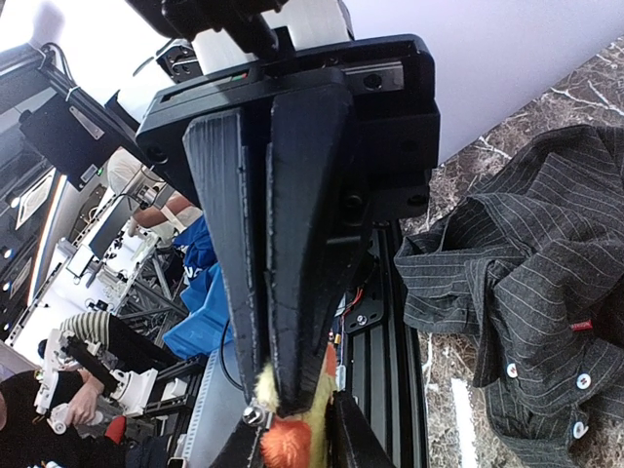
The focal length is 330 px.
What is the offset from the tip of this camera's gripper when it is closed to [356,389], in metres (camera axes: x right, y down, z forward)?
(0.066, 0.142, 0.292)

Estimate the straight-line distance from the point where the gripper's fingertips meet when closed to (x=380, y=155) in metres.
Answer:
0.085

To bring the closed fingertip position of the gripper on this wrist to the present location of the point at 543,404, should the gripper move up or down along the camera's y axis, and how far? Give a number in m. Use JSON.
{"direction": "down", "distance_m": 0.069}

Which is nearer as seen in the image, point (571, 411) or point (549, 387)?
point (571, 411)

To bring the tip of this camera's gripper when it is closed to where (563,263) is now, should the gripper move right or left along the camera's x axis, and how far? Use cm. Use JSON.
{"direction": "right", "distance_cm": 15.3}

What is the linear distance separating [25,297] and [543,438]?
18.131ft

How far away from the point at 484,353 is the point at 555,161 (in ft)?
0.752

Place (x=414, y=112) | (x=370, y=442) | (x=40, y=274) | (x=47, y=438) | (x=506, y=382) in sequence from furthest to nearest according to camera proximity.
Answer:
(x=40, y=274), (x=47, y=438), (x=506, y=382), (x=414, y=112), (x=370, y=442)

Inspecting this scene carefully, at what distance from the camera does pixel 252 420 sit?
0.234 feet

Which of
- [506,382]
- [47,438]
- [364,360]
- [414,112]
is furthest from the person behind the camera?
[47,438]

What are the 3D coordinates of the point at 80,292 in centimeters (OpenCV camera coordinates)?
(-224.8, 57.9, 282.3)

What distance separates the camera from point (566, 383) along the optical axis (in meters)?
0.171

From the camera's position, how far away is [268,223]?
7.6 cm

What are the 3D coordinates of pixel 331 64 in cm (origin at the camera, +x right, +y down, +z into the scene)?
(0.9, -5.2, 9.3)

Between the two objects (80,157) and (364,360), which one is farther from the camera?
(80,157)

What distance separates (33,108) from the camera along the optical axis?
0.564 metres

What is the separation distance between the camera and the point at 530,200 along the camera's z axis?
257 millimetres

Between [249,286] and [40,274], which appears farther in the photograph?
[40,274]

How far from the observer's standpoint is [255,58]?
0.099 meters

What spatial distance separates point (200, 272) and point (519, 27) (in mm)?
826

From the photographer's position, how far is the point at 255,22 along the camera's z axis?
0.072m

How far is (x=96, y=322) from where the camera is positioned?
7.738 ft

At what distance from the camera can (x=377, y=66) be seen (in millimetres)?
90

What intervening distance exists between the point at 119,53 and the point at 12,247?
511.1 centimetres

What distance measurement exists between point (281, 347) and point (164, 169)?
78mm

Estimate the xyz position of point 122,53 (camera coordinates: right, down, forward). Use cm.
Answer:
(-34.4, -34.5, 50.7)

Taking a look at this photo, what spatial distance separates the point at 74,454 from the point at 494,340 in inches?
39.86
